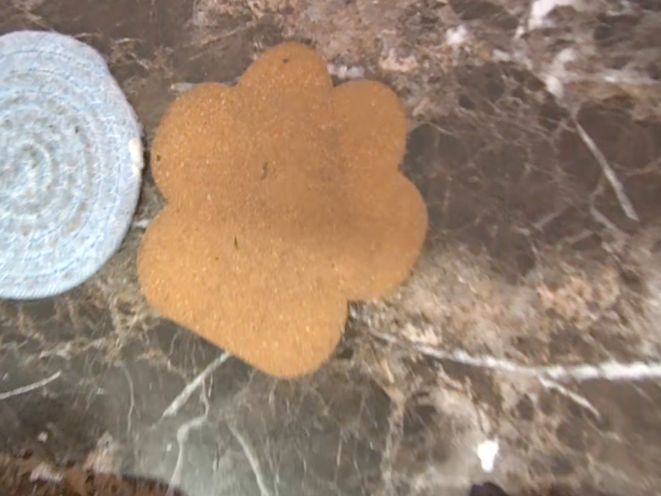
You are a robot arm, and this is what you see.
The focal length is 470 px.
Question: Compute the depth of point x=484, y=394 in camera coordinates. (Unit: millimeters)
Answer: 208 mm

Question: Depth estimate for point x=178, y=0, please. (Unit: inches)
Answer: 7.7 in

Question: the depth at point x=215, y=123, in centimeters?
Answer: 19.1 cm

